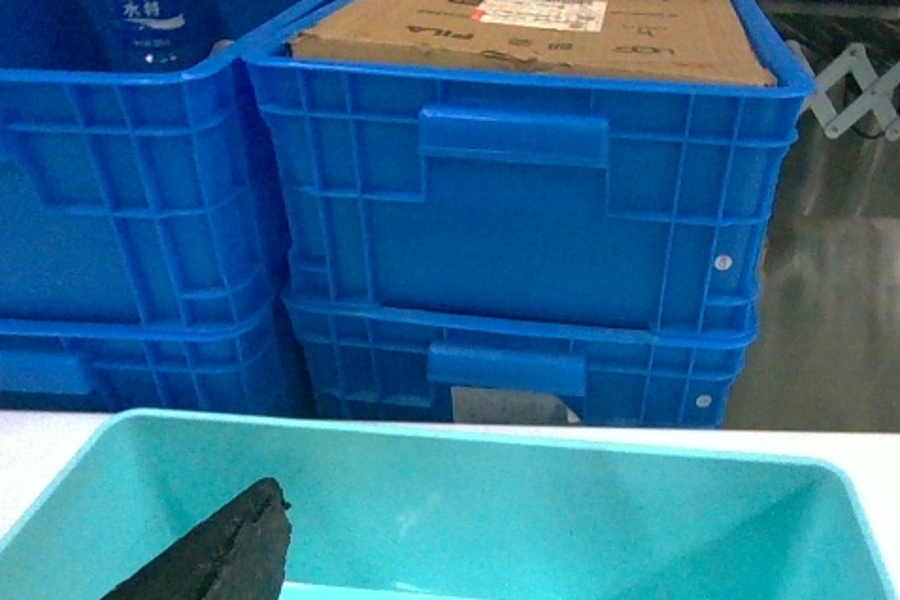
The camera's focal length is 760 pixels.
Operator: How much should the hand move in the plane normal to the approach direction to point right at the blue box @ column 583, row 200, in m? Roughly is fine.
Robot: right 0.01m / down 0.08m
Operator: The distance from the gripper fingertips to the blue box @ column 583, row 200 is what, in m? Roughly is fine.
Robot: ~0.35m
